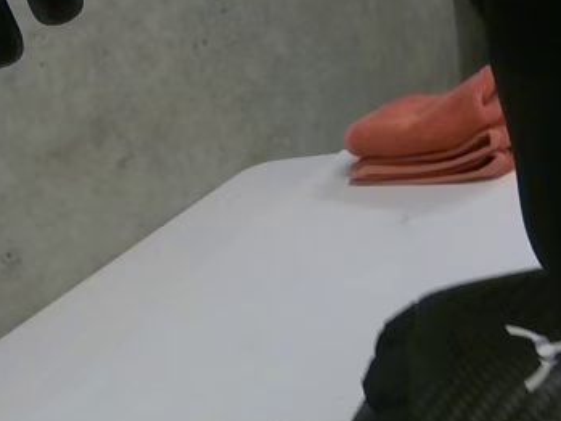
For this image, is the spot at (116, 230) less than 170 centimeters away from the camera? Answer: Yes
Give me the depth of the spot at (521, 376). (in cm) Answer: Approx. 18.4 centimeters
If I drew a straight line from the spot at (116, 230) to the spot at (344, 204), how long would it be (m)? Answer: Approx. 0.313 meters
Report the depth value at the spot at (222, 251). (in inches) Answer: Approx. 27.9 inches
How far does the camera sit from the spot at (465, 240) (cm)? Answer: Approx. 55.0 centimeters
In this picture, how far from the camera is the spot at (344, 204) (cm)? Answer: Approx. 71.7 centimeters
